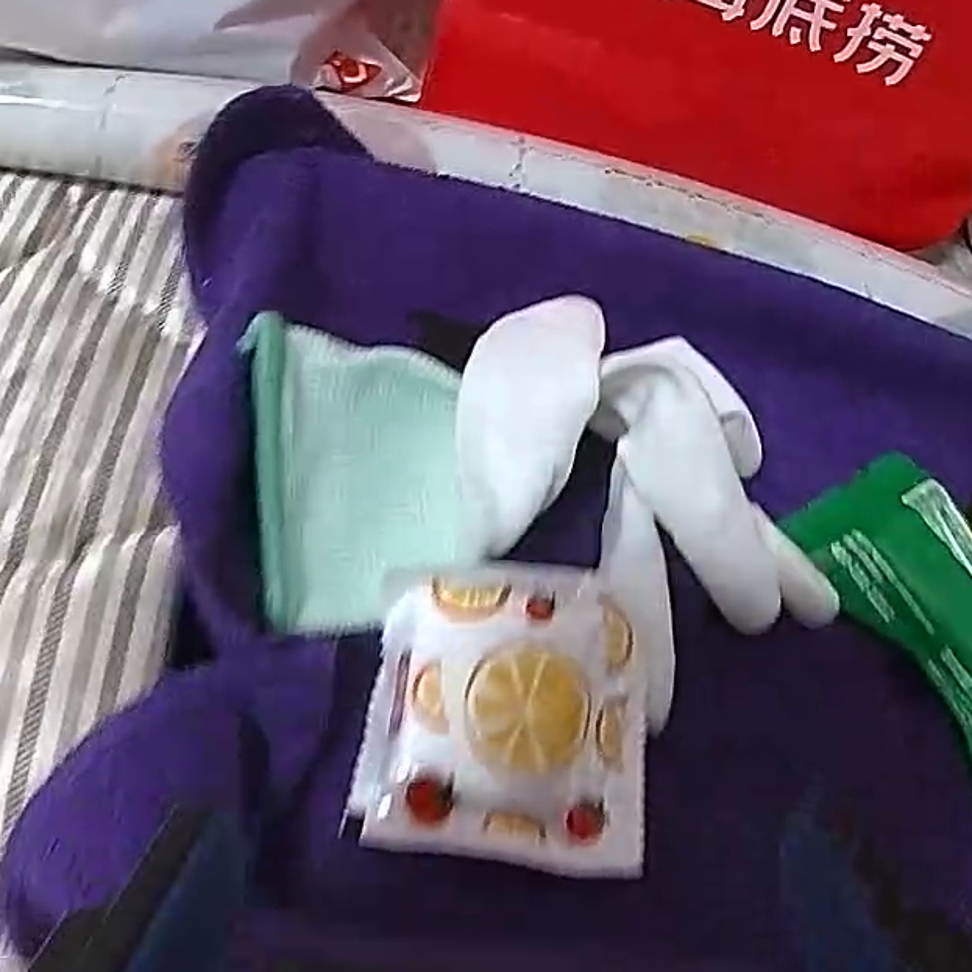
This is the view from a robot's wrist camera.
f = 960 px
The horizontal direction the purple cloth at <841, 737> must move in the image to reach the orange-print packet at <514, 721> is left.
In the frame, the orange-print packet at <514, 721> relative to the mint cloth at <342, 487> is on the right.
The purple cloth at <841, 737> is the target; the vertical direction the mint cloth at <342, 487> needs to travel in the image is down.
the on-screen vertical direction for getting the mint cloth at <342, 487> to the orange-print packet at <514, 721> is down
